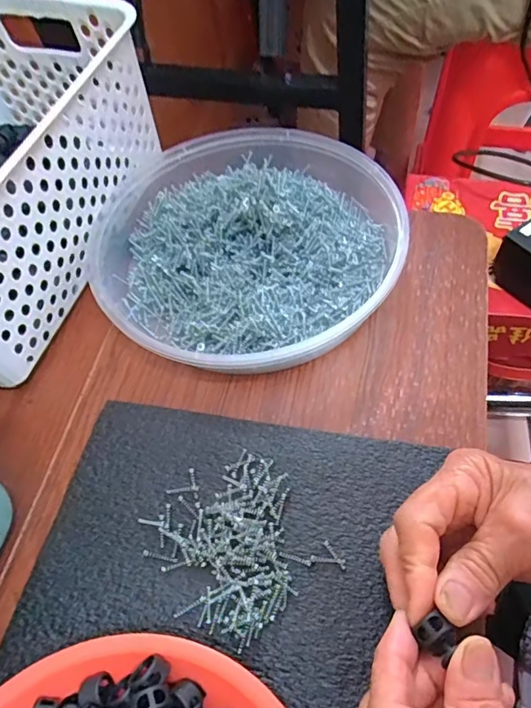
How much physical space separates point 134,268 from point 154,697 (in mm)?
300

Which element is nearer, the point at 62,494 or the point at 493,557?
the point at 493,557

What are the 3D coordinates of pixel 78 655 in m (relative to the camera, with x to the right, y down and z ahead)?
(-0.091, 0.151, 0.224)

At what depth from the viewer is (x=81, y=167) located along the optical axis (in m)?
0.38

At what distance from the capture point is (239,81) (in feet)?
2.00

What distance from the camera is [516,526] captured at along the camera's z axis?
0.582 ft

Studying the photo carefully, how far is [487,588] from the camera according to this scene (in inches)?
7.10

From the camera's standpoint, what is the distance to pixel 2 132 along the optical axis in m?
0.51

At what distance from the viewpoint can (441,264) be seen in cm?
38.5

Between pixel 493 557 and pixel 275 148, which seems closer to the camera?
pixel 493 557

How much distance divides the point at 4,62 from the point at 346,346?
1.312ft

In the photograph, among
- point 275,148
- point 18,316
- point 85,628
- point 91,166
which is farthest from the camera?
point 275,148

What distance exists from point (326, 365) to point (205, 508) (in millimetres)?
133

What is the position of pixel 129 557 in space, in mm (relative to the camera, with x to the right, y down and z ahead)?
(-78, 123, 273)

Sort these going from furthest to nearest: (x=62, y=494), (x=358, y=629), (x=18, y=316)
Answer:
(x=18, y=316) → (x=62, y=494) → (x=358, y=629)

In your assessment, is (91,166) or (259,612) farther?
(91,166)

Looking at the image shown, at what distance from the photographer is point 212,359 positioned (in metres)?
0.32

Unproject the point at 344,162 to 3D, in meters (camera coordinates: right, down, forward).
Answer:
(0.072, -0.154, 0.419)

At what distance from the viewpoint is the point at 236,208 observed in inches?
14.88

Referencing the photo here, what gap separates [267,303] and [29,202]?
160 mm

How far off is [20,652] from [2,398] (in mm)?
182

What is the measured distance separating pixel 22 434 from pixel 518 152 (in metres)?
1.19

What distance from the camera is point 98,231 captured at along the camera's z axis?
411mm
